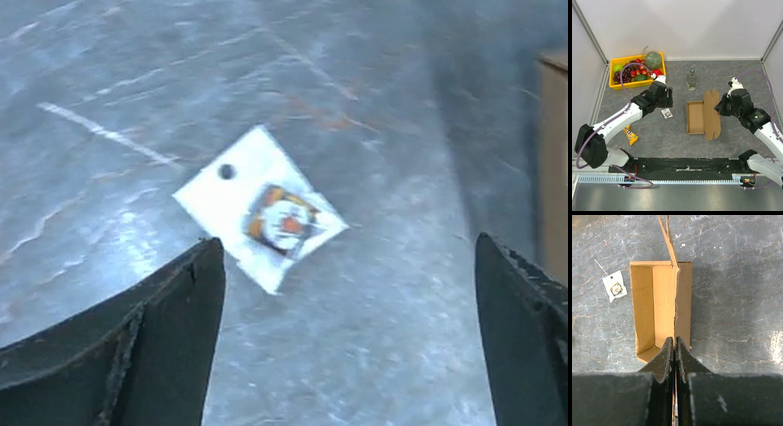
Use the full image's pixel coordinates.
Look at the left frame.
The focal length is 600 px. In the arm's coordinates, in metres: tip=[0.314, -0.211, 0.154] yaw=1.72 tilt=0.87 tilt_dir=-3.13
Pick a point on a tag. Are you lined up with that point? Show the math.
Tag: at (261, 228)
Going straight down, the gripper lands at: (302, 215)
Offset right in the image ≈ -0.020 m
Offset up in the image ≈ -0.006 m
Image right, in the arm's axes = (cos(yaw), sin(yaw)) = (cos(1.72), sin(1.72)) = (-0.149, 0.989)
Image up, in the arm's axes = (-sin(yaw), cos(yaw)) = (-0.989, -0.149)
Move = offset right * image right + offset up * image up = -0.020 * (-0.149, 0.989) + (-0.006) * (-0.989, -0.149) = (0.009, -0.019) m
Target = tip + move = (0.314, -0.211) + (0.009, -0.019) = (0.323, -0.230) m
Distance to move = sqrt(0.009^2 + (-0.019)^2) = 0.021 m
Lined up (within 0.02 m)? 0.021 >= 0.02, so no
